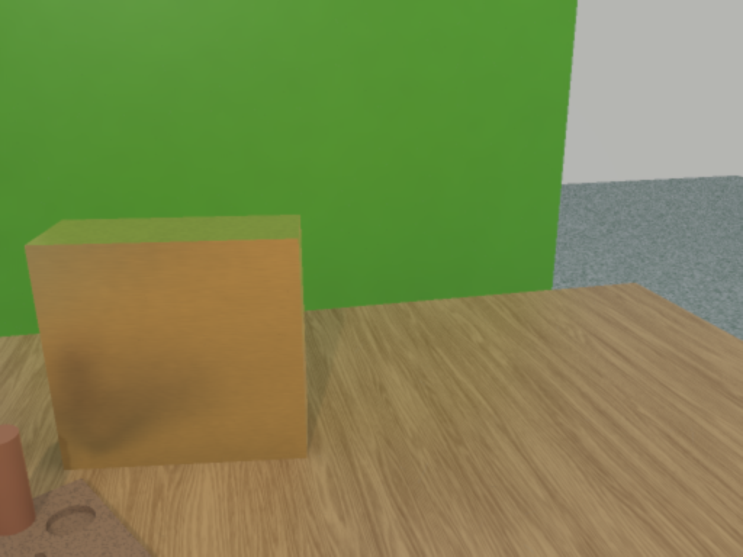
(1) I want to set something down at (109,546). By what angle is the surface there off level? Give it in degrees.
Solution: 0
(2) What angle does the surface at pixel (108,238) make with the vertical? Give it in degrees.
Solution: 88
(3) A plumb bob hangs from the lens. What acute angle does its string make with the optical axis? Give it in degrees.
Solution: 71
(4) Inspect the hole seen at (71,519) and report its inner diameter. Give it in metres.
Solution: 0.032
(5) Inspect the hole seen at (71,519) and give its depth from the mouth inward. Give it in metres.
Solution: 0.006
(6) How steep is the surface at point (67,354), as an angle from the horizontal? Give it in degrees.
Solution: 90
